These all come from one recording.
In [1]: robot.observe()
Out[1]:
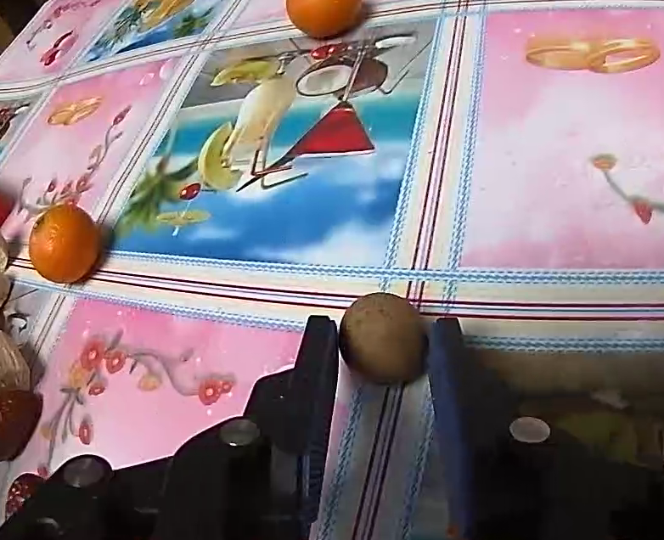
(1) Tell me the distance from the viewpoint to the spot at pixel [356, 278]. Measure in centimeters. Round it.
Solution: Approximately 15 centimetres.
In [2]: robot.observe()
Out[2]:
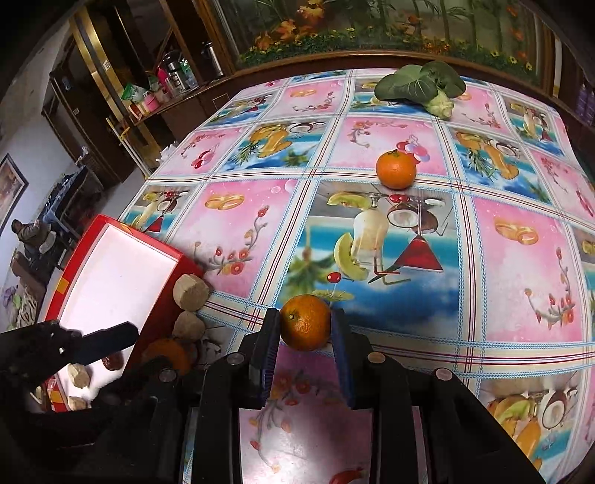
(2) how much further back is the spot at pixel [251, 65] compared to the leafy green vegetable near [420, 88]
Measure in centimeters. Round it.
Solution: Approximately 74 centimetres.
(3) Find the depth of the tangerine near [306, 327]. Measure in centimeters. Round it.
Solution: Approximately 12 centimetres.
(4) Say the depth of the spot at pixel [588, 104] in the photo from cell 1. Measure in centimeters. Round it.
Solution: Approximately 15 centimetres.
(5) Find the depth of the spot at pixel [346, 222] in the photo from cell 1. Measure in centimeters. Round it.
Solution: Approximately 17 centimetres.
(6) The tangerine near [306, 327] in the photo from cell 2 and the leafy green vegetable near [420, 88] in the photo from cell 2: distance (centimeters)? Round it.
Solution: Approximately 34 centimetres.
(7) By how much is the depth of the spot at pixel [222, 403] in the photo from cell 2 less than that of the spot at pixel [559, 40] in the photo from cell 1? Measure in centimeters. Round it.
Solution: 12 centimetres.
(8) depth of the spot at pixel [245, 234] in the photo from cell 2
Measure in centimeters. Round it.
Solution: Approximately 20 centimetres.
